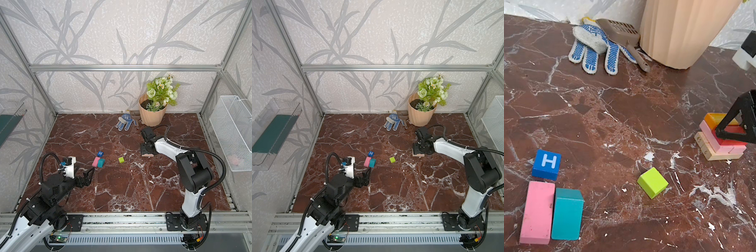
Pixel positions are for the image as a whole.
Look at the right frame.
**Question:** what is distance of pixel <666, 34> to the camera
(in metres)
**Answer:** 0.543 m

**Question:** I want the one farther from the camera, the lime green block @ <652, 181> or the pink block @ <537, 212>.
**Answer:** The lime green block

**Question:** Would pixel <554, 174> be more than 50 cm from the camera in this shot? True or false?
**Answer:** False

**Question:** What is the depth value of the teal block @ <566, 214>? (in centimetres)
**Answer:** 25.1 cm

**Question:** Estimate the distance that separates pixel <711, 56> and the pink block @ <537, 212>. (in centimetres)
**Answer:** 65.4 cm

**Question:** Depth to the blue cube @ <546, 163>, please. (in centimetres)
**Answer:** 28.7 cm

